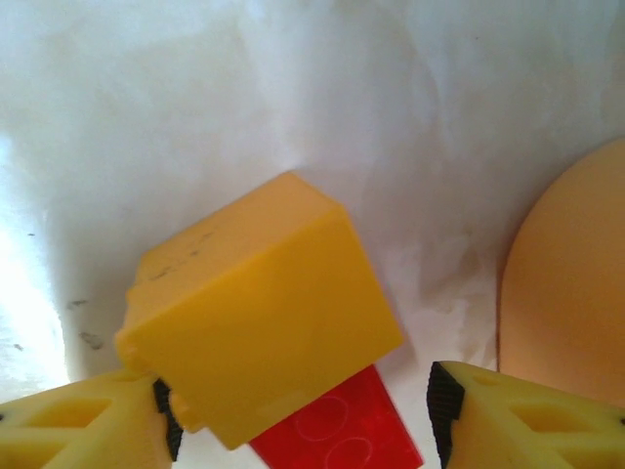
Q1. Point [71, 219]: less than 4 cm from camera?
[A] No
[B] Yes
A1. [A] No

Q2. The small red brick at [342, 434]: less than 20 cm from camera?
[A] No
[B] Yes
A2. [B] Yes

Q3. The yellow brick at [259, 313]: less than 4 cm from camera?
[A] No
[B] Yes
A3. [A] No

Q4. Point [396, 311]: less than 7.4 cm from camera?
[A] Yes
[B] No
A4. [B] No

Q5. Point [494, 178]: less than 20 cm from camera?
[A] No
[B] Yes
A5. [B] Yes

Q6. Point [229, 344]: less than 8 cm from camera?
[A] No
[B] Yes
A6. [B] Yes

